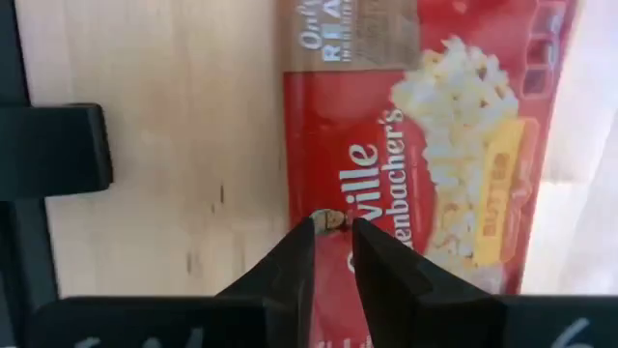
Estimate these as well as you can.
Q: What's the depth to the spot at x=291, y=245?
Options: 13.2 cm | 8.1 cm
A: 8.1 cm
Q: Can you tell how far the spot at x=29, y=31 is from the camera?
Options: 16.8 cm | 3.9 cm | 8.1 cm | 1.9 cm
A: 8.1 cm
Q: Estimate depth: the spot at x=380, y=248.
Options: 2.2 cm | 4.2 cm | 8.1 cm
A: 8.1 cm
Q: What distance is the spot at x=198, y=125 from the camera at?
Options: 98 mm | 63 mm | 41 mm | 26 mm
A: 98 mm
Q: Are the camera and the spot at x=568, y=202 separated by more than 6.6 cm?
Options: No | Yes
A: Yes
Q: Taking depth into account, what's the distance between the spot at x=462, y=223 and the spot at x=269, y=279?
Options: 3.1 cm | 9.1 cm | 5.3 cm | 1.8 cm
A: 9.1 cm
